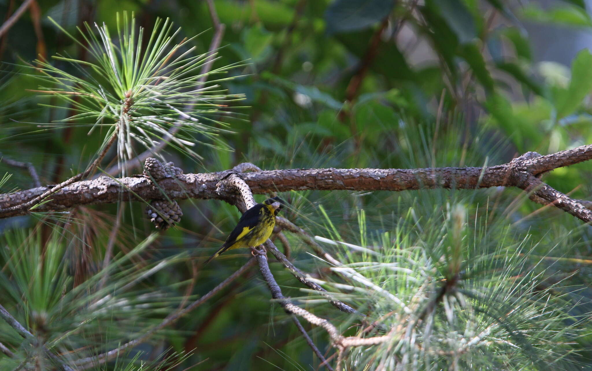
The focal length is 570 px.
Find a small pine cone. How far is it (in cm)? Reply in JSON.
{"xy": [164, 213], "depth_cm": 67.3}
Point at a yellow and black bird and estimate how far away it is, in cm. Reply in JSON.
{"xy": [253, 226], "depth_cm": 71.5}
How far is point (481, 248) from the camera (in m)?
0.522
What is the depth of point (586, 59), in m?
0.971
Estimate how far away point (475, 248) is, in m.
0.523
